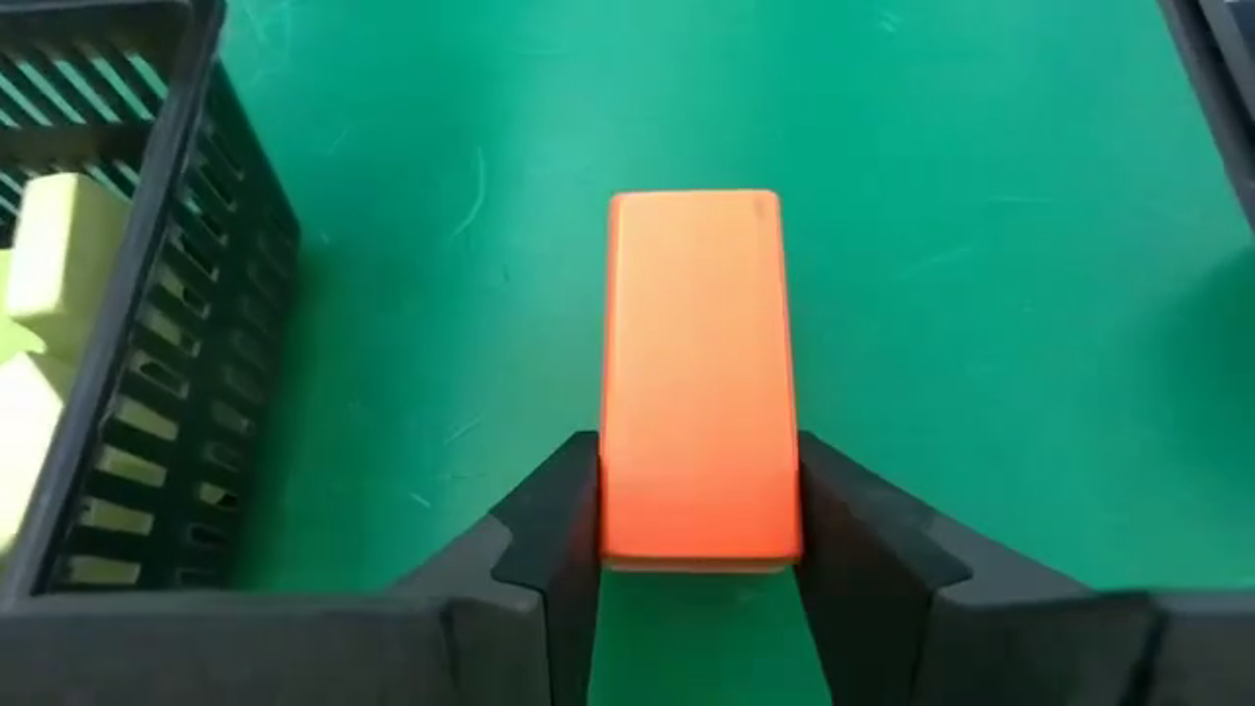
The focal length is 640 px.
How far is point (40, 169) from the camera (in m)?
0.125
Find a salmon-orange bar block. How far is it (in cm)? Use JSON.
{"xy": [699, 414], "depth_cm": 9.5}
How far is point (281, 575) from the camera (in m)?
0.121
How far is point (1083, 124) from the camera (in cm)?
14.8
